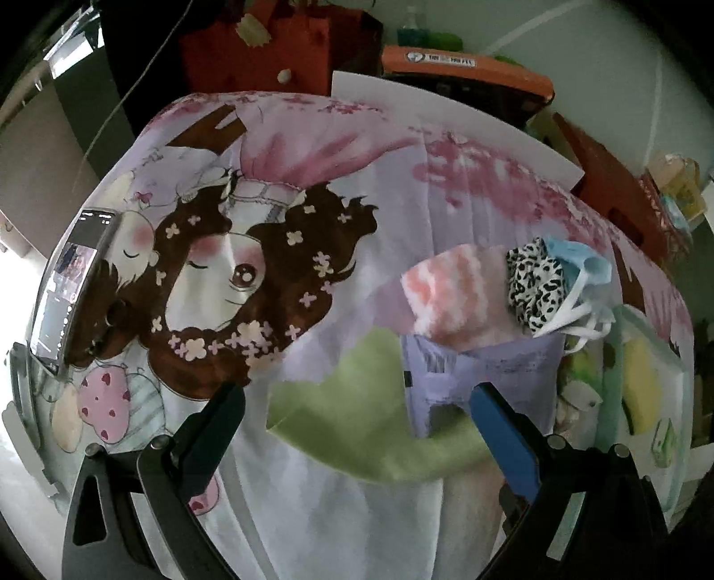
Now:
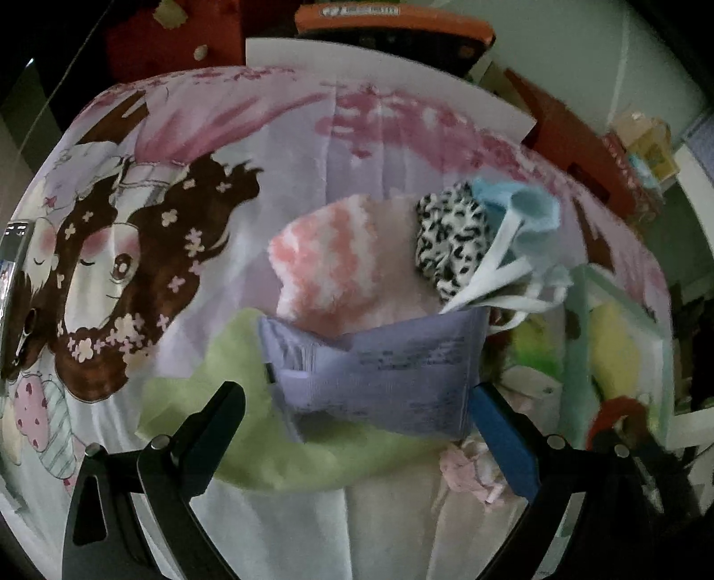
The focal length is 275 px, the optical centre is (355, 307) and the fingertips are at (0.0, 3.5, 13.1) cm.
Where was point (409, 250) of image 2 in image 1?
[503, 291]
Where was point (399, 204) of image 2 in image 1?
[494, 253]
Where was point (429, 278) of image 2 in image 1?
[517, 313]
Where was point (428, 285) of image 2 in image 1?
[515, 318]
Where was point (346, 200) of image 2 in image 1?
[461, 247]
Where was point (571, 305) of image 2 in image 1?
[610, 339]
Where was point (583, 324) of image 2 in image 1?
[618, 355]
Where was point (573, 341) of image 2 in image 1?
[608, 369]
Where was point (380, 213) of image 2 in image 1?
[486, 261]
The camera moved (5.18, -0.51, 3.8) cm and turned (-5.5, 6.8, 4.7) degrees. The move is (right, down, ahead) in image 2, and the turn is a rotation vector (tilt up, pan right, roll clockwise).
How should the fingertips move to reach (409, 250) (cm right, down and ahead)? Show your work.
Match in image 1: (503, 291)
Lens distortion: too large to triangulate
Estimated depth: about 13.9 cm
Right of the camera = (x - centre x) * depth / focal length = (409 - 355) * 13.9 / 275 = 2.7 cm
Down from the camera = (y - centre y) * depth / focal length = (250 - 307) * 13.9 / 275 = -2.9 cm
Offset = (right, down, depth) - fingertips = (2.7, -2.9, 13.9) - (0.0, 3.5, 13.1) = (2.7, -6.4, 0.8) cm
If I closed now, would that point be between the fingertips? no
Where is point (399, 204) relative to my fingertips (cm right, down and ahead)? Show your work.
Match in image 1: (494, 253)
Lens distortion: too large to triangulate
Estimated depth: about 15.0 cm
Right of the camera: about 2.5 cm
Down from the camera: about -5.9 cm
Offset = (right, down, depth) - fingertips = (2.5, -5.9, 15.0) - (0.0, 3.5, 13.1) = (2.5, -9.4, 1.9) cm
If I closed now, would that point be between the fingertips? no
